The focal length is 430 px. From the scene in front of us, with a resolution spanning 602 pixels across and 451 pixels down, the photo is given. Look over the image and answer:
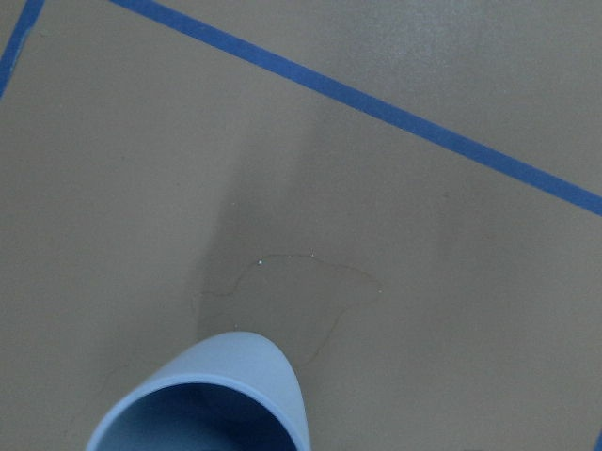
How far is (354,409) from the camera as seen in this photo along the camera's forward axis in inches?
9.90

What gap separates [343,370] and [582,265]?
14.9 cm

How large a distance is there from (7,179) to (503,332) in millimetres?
299

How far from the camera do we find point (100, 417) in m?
0.25

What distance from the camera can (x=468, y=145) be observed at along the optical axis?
246 mm

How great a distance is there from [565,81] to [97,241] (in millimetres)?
282

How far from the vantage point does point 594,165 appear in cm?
24.5

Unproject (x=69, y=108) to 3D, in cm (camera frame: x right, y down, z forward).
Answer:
(-13.3, -6.6, 24.8)

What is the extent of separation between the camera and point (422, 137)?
0.809 feet

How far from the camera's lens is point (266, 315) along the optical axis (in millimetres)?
250

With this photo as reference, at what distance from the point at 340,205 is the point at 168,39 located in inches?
5.33

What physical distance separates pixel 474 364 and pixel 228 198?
171 millimetres

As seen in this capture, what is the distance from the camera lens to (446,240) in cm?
24.8

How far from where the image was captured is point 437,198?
0.811 ft

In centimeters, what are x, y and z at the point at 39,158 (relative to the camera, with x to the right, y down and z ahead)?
(-15.1, -3.8, 24.9)

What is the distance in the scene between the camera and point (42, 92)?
248 mm

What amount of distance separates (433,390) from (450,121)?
0.508 ft

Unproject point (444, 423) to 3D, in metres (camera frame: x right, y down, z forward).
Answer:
(0.083, 0.116, 0.251)
